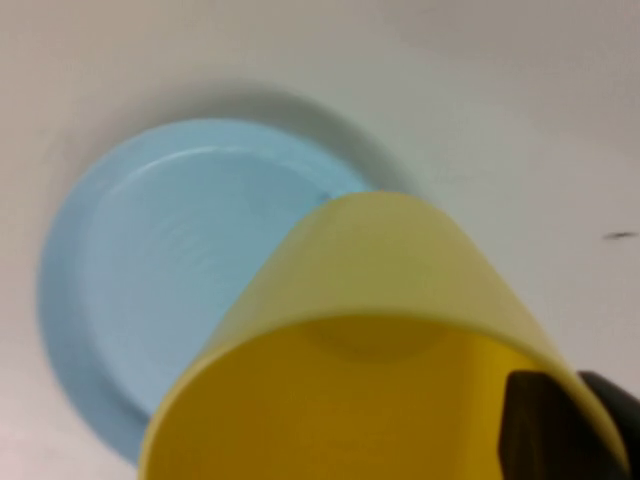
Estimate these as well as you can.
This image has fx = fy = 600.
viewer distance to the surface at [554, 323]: 312 mm
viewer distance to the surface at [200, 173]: 306 mm
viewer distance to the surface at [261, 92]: 309 mm
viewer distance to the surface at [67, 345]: 322 mm
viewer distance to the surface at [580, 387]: 106 mm
